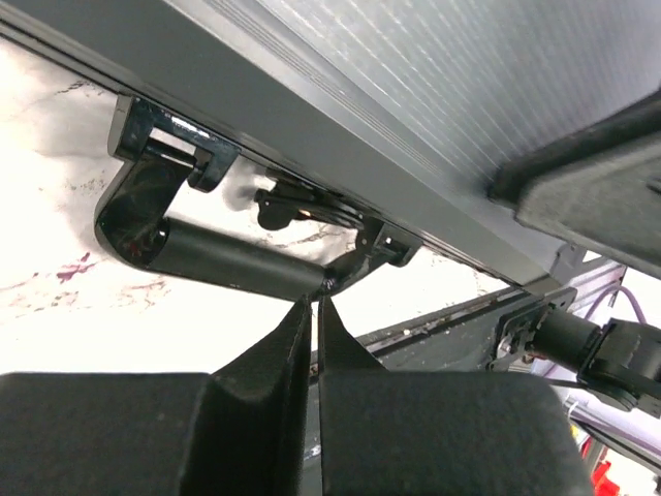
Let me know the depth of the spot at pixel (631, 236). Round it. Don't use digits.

Twelve centimetres.

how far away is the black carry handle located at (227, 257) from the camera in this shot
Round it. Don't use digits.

Eighteen centimetres.

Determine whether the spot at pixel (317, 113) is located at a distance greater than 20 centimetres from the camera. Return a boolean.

False

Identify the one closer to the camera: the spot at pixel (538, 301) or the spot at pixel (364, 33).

The spot at pixel (364, 33).

